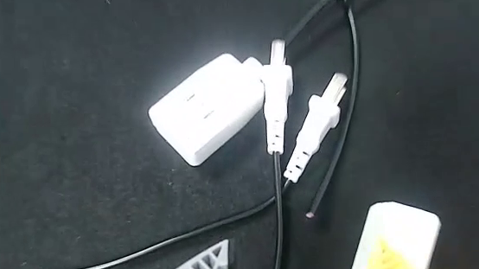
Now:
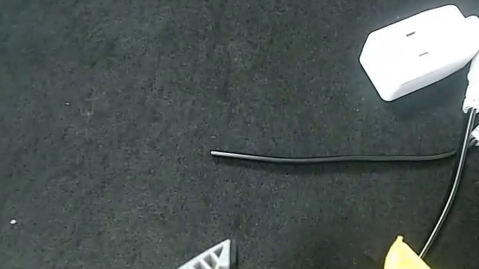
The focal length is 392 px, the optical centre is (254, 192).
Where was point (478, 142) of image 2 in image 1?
[292, 181]
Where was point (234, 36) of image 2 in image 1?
[20, 145]
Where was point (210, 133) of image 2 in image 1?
[20, 261]
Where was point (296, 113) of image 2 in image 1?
[109, 208]
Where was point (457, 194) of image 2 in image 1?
[286, 239]
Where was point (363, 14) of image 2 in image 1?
[150, 80]
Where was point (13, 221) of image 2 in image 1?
out of view
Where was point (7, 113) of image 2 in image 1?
out of view
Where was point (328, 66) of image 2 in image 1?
[128, 146]
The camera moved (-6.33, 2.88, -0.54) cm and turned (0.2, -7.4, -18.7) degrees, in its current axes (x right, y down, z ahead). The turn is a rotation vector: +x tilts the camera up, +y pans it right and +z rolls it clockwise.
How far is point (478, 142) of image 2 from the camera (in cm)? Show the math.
Match in image 1: (292, 181)
Lens distortion: small
Without the rotation = (292, 181) rotated by (-0.2, 7.4, 18.7) degrees = (344, 203)
Disparity in x = 344 - 478 = -134 px
Pixels from centre = 344 - 254 = 90 px
Depth = (focal length × move right - pixels from centre × move ahead) / disparity = (392 × (-6.33) - 90 × (-0.54)) / (-134) = (-2481.36 - (-48.6)) / (-134) = -2432.76 / (-134) = 18.2 cm
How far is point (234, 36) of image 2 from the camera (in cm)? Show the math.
Match in image 1: (20, 145)
Lens distortion: small
Without the rotation = (20, 145) rotated by (-0.2, 7.4, 18.7) degrees = (108, 89)
Disparity in x = 108 - 234 = -126 px
Pixels from centre = 108 - 254 = -146 px
Depth = (focal length × move right - pixels from centre × move ahead) / disparity = (392 × (-6.33) - (-146) × (-0.54)) / (-126) = (-2481.36 - 78.84) / (-126) = -2560.2 / (-126) = 20.3 cm
